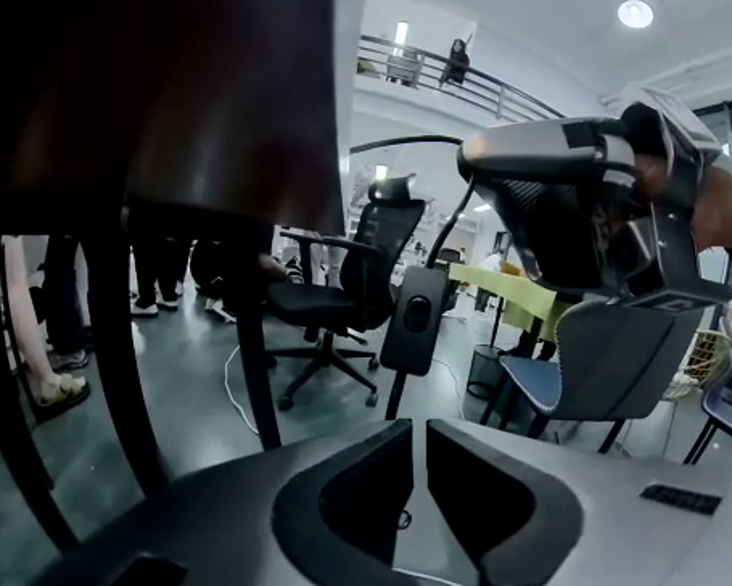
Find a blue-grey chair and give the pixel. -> (615,358)
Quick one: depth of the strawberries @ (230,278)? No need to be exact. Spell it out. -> Not in view.
